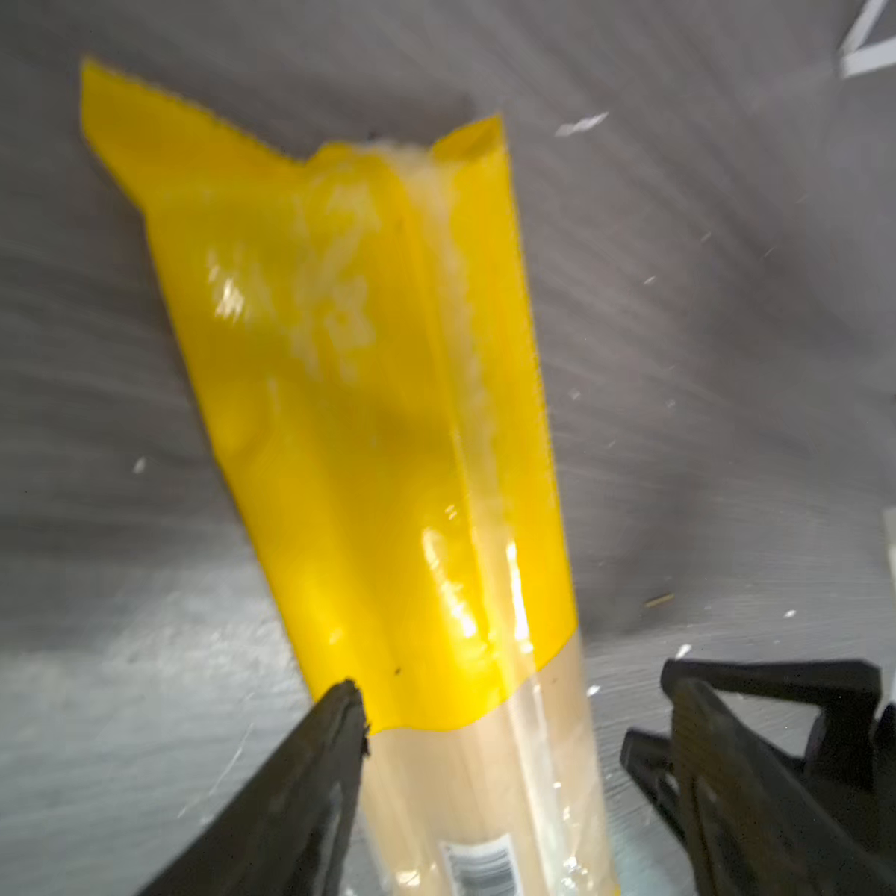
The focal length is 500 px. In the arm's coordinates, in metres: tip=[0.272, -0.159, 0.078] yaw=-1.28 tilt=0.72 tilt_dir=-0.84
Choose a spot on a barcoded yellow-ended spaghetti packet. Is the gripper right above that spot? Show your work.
Barcoded yellow-ended spaghetti packet: at (343, 275)
Going straight down, the gripper lands at: (402, 617)
Offset right in the image ≈ -0.011 m
Offset up in the image ≈ 0.078 m
Image right, in the arm's axes = (cos(yaw), sin(yaw)) = (cos(-1.28), sin(-1.28)) = (0.287, -0.958)
Image up, in the arm's axes = (-sin(yaw), cos(yaw)) = (0.958, 0.287)
Move = offset right · image right + offset up · image up = -0.011 · (0.287, -0.958) + 0.078 · (0.958, 0.287) = (0.072, 0.033) m
Goal = tip + move = (0.272, -0.159) + (0.072, 0.033) = (0.344, -0.126) m
Distance to move = √(0.072² + 0.033²) = 0.079 m
Lined up (within 0.02 m)? 0.079 ≥ 0.02, so no
